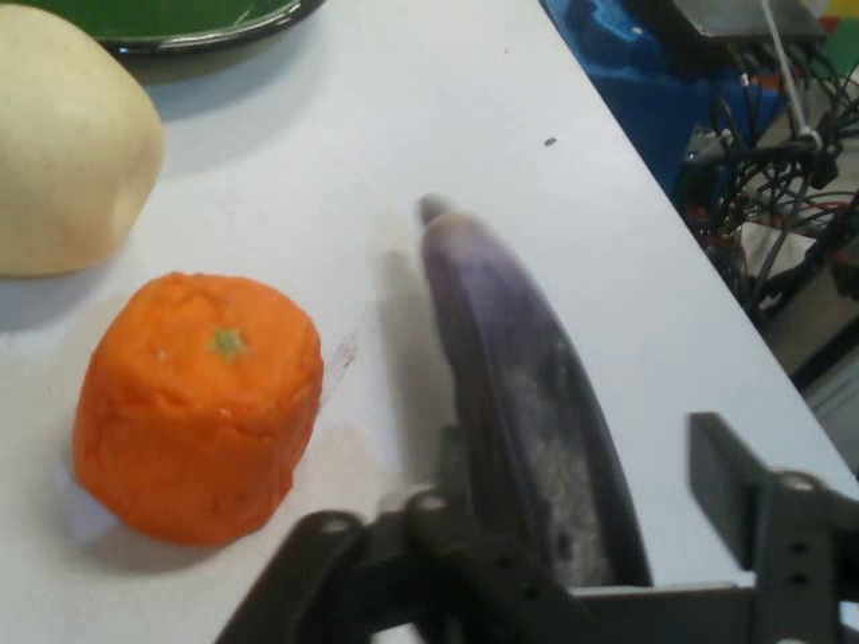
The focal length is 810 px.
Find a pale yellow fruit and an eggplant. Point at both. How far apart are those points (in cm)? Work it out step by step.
Pale yellow fruit: pixel (59, 141), depth ≈ 21.1 cm
Eggplant: pixel (510, 337), depth ≈ 23.0 cm
Offset across the image ≈ 12.9 cm
Depth offset = 23.0 - 21.1 = 1.9 cm
Distance = sqrt(offset across the image^2 + depth offset^2) = sqrt(12.9^2 + 1.9^2) = 13.0 cm
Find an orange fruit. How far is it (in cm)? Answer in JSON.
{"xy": [203, 401], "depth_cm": 18.4}
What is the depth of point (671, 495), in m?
0.270
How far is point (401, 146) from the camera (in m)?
0.341
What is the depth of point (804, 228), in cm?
71.3
